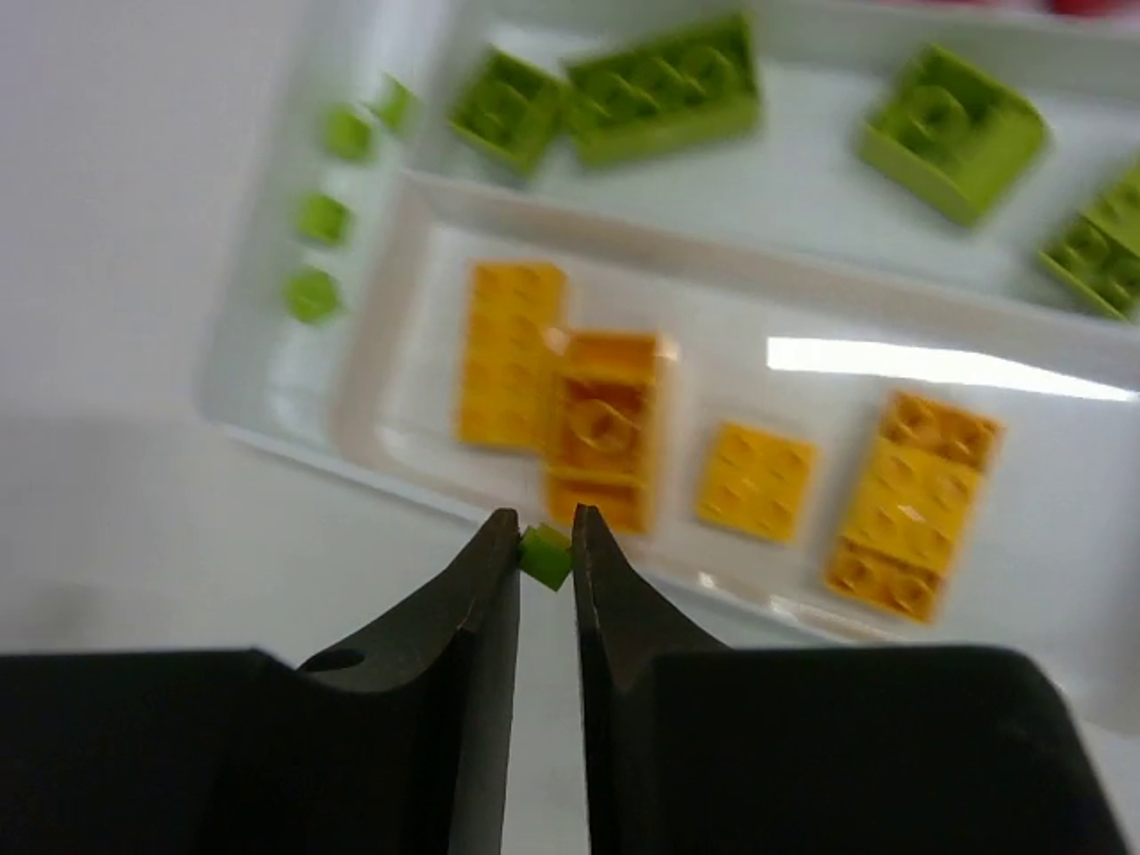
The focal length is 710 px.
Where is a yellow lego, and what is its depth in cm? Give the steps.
Location: (757, 472)
Endpoints: (705, 468), (804, 496)
Apparent size = √((804 − 705)² + (496 − 468)²) = 103 px
Actual size ≈ 3.2 cm
Depth = focal length × actual size ÷ apparent size = 710 × 3.2 ÷ 103 = 22.1 cm
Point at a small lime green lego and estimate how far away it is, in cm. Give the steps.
Location: (544, 551)
Endpoints: (534, 578), (557, 532)
Apparent size = √((557 − 534)² + (578 − 532)²) = 51 px
Actual size ≈ 1.0 cm
Depth = focal length × actual size ÷ apparent size = 710 × 1.0 ÷ 51 = 13.9 cm
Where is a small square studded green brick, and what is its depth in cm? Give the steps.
Location: (326, 218)
Endpoints: (302, 211), (346, 226)
Apparent size = √((346 − 302)² + (226 − 211)²) = 46 px
Actual size ≈ 1.9 cm
Depth = focal length × actual size ÷ apparent size = 710 × 1.9 ÷ 46 = 29.3 cm
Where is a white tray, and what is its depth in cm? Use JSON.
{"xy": [346, 396], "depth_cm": 28.5}
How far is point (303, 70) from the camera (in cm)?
31.4
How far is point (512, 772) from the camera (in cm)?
25.9
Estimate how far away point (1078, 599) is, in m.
0.211
